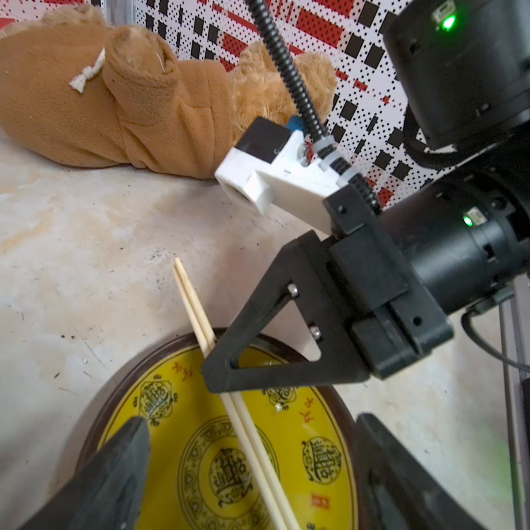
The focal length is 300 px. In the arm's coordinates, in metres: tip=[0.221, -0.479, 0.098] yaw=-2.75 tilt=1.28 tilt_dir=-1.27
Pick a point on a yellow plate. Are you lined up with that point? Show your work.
Yellow plate: at (202, 494)
Spot straight below the gripper: (204, 487)
Gap right in the image ~ -0.001 m
Gap up in the image ~ -0.002 m
Image right, in the arm's axes = (cos(yaw), sin(yaw)) = (cos(-2.75), sin(-2.75)) = (-0.924, -0.382)
Image up, in the arm's axes = (-sin(yaw), cos(yaw)) = (0.382, -0.924)
Move = gap right * image right + gap up * image up = -0.001 * (-0.924, -0.382) + (-0.002) * (0.382, -0.924) = (0.000, 0.002) m
Target = tip + move = (0.221, -0.479) + (0.000, 0.002) = (0.221, -0.477) m
Distance to move = sqrt(0.000**2 + 0.002**2) = 0.002 m
Lined up (within 0.02 m)? 0.002 < 0.02, so yes
